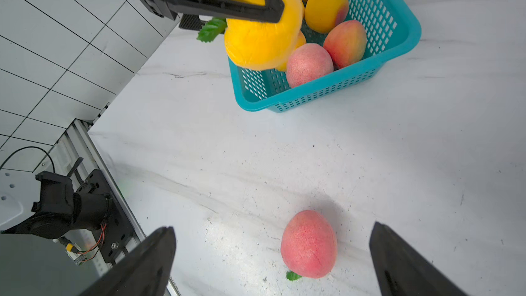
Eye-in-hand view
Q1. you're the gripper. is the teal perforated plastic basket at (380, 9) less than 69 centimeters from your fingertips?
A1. Yes.

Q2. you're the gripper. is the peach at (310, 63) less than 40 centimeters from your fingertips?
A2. Yes.

